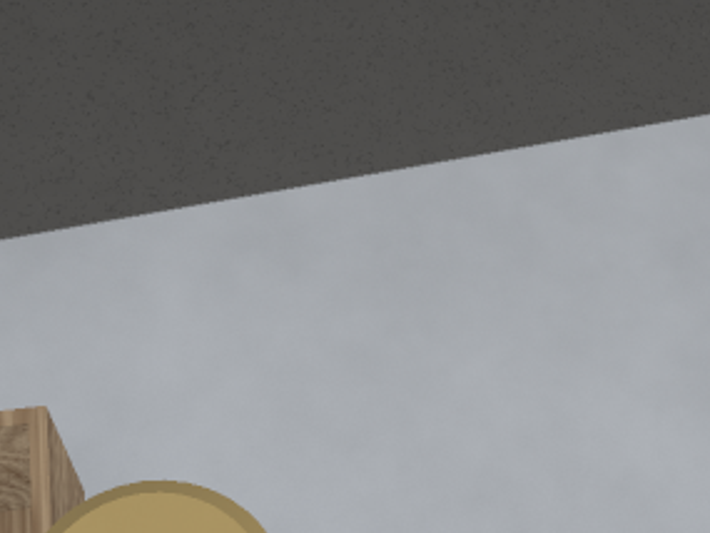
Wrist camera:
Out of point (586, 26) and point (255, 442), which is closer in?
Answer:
point (255, 442)
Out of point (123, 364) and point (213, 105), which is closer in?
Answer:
point (123, 364)
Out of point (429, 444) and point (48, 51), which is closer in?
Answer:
point (429, 444)
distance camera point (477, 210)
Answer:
0.411 m
